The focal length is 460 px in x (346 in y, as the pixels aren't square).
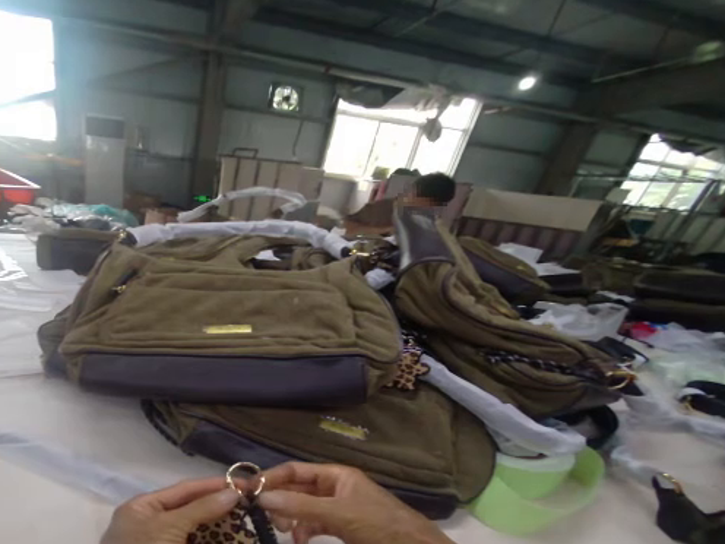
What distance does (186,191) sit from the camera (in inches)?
309.12

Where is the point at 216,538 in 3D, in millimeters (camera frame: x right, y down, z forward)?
(-87, 225, 246)

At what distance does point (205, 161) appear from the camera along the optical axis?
686.2cm

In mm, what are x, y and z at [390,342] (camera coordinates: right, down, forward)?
(24, 84, 426)

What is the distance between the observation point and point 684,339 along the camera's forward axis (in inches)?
48.95

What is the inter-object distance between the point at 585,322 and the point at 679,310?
31.1 centimetres

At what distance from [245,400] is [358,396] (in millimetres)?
98

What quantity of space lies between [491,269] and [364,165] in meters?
7.668

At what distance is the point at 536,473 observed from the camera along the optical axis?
48.7cm

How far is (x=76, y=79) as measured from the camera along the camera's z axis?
5.579 meters

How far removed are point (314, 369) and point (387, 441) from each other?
122 millimetres

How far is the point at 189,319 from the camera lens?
0.418 metres

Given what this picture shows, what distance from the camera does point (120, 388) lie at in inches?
14.00

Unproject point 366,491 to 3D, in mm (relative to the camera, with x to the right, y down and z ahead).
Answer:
(6, 193, 289)

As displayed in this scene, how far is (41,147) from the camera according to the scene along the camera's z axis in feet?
20.992

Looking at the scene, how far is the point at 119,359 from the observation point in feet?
1.175
